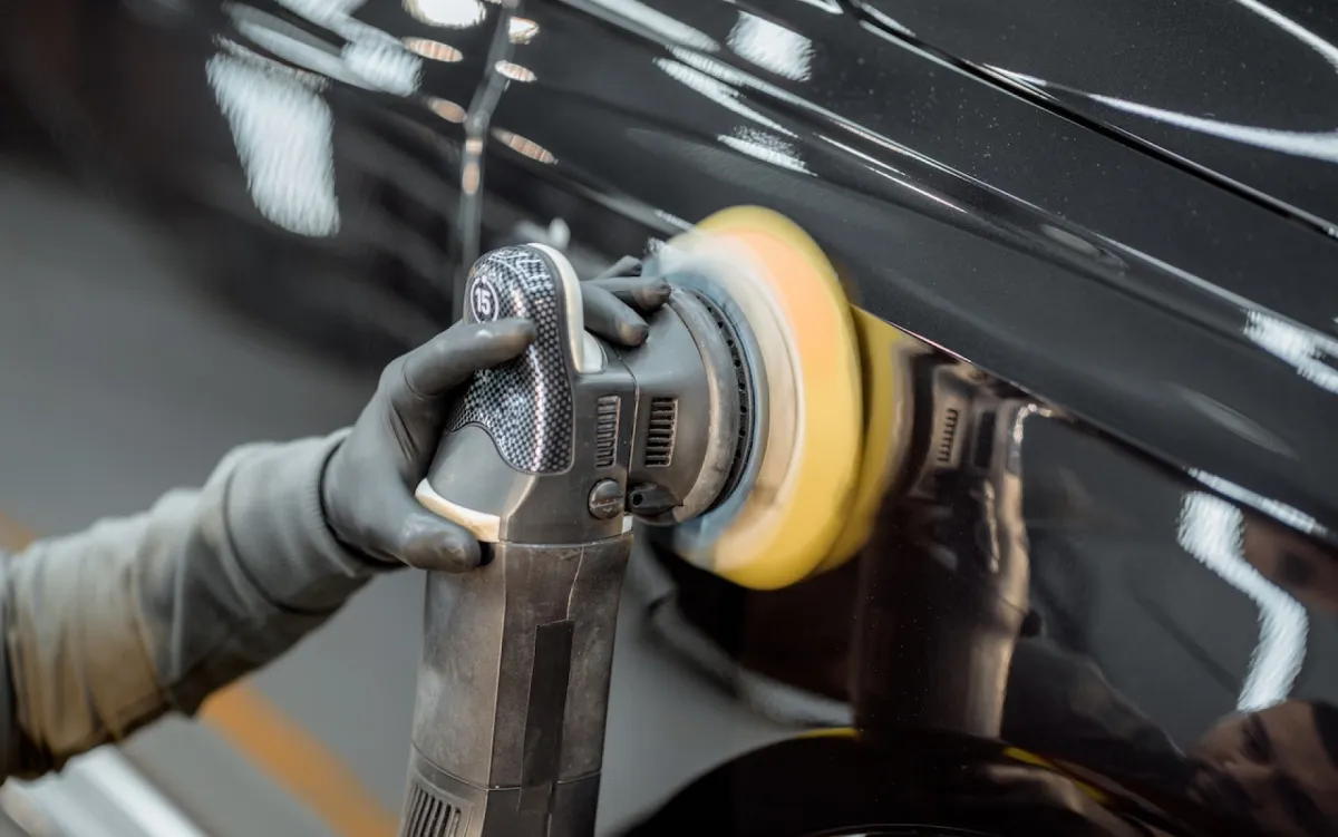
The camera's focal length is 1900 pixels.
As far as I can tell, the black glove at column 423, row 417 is 0.790 m from the camera.
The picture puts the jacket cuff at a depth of 0.901 m.
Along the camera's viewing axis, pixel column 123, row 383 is 1.194 m out.
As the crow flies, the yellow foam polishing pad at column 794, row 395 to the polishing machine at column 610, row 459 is 0.081 m.
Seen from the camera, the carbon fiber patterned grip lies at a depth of 0.739 m.
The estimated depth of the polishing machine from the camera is 0.754 m.
